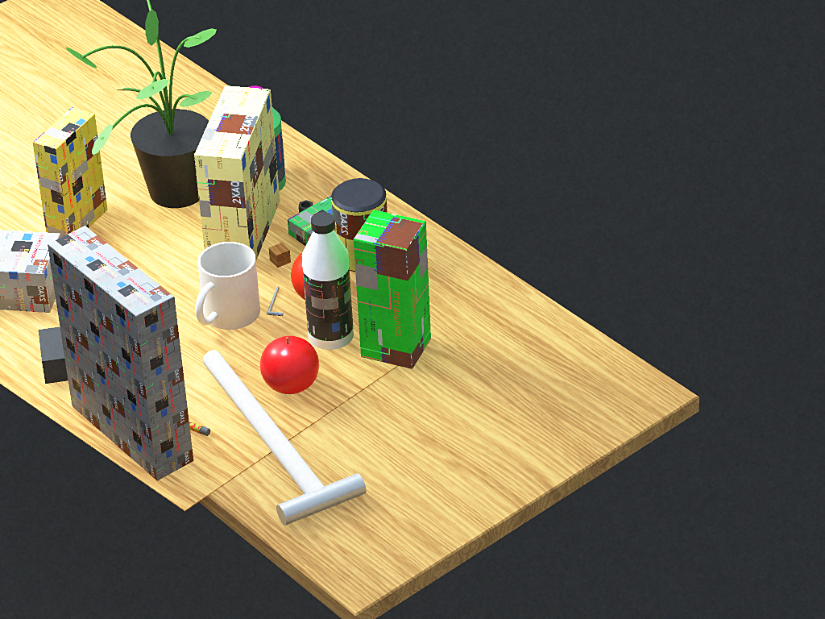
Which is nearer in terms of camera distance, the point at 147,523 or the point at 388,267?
the point at 388,267

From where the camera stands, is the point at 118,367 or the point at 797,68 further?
the point at 797,68

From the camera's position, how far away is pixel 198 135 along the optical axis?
151.38 inches

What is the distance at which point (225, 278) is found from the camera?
361.6 centimetres

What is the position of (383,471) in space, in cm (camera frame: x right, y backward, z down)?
(-3.6, -344.3, 20.2)

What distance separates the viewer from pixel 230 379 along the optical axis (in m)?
3.552

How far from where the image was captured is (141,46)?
13.822 ft

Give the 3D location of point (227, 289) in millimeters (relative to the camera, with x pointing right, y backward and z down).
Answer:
(-243, -3628, -26)

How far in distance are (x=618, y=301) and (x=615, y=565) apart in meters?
0.697

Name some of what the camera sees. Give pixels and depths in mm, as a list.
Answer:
- mug (228, 286): 3625 mm

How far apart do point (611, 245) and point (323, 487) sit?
1.959m

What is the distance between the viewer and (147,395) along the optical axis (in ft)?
11.009

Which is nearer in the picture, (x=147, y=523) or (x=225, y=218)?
(x=225, y=218)

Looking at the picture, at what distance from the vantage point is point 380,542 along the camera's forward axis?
3344 millimetres

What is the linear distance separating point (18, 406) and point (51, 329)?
4.449ft

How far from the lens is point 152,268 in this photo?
12.399ft

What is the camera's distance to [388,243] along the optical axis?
3.481 metres

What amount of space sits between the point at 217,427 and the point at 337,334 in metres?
0.215
